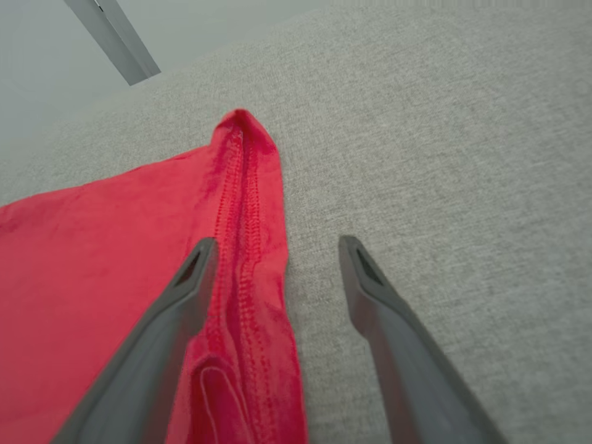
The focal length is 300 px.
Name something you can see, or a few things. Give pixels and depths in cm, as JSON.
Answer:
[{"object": "red cloth", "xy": [57, 277], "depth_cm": 14.5}]

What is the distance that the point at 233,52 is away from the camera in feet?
0.85

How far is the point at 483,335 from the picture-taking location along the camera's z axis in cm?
9.7

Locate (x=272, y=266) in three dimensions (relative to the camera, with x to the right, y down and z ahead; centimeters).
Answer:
(-0.9, 1.8, 12.1)

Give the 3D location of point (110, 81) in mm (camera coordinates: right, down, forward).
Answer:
(-365, -279, 564)

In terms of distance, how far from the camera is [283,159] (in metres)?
0.16

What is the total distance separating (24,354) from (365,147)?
0.19 meters

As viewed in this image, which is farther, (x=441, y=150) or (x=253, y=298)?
(x=441, y=150)

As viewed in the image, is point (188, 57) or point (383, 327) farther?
point (188, 57)

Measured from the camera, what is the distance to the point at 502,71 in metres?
0.16

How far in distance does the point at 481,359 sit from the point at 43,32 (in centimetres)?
72.8

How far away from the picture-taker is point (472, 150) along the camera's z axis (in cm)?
13.5

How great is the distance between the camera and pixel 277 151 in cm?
15.6

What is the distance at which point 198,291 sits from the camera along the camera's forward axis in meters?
0.08

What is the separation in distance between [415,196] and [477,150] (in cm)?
3.5

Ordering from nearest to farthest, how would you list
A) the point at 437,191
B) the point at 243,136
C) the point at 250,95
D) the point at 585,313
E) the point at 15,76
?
the point at 585,313
the point at 437,191
the point at 243,136
the point at 250,95
the point at 15,76

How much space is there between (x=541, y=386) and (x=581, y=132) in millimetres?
102

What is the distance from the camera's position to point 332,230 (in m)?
0.13
